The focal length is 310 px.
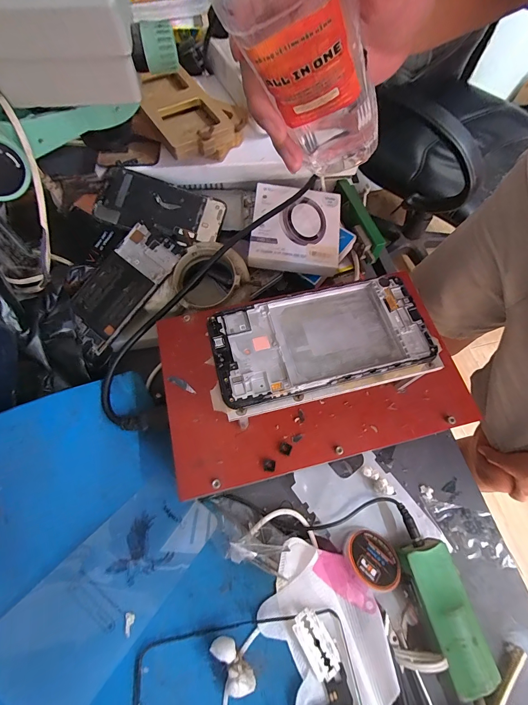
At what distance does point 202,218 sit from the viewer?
0.379 meters

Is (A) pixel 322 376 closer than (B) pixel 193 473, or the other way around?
(A) pixel 322 376

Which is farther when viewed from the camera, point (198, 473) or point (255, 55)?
point (198, 473)

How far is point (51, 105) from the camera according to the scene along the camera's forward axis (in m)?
0.263

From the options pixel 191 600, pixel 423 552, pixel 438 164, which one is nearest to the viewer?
pixel 191 600

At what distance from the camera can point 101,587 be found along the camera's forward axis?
0.746 ft

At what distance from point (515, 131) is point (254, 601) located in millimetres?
1396

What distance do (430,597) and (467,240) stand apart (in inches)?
19.55

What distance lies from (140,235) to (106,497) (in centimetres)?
27.0

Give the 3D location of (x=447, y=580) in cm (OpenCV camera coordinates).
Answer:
(15.4, 19.2, 26.4)

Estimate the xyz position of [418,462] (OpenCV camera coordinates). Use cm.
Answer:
(16.4, 11.7, 33.3)

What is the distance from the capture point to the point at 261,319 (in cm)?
23.5

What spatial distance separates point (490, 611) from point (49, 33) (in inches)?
22.92

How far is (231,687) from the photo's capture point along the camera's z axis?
20.2cm

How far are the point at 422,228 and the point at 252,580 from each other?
1.373 meters

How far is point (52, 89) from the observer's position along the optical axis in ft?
0.819

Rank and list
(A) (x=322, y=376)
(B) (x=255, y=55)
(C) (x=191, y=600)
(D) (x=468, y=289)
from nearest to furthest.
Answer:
(B) (x=255, y=55)
(A) (x=322, y=376)
(C) (x=191, y=600)
(D) (x=468, y=289)

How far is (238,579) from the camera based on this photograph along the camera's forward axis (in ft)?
0.855

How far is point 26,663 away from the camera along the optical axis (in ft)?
0.624

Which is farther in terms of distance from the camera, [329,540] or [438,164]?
[438,164]

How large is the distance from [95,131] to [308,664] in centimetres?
48.2

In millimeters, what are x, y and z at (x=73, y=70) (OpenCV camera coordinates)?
(-147, -217, 241)

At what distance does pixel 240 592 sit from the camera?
0.254 m
